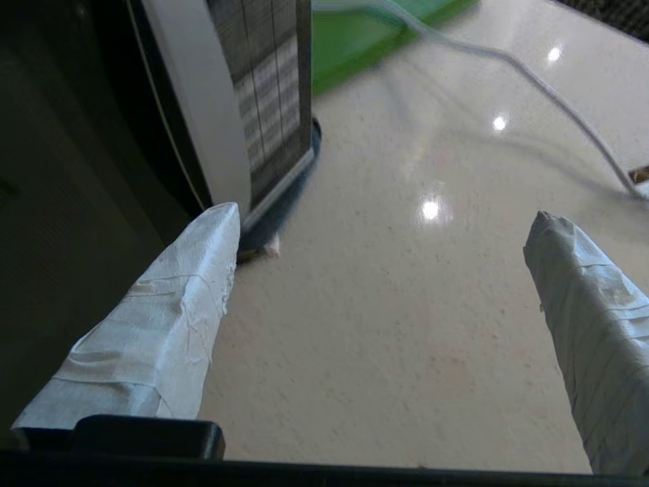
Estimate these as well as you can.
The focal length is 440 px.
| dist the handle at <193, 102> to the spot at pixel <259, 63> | 7.2 centimetres |
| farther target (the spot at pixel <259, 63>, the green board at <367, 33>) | the green board at <367, 33> |
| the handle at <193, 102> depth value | 19.7 centimetres |
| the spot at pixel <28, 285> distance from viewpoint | 21.0 centimetres |
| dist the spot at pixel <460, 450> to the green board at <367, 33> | 44.4 centimetres |
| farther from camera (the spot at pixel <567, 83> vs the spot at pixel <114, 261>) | the spot at pixel <567, 83> |
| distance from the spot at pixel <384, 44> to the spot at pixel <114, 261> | 39.6 centimetres |
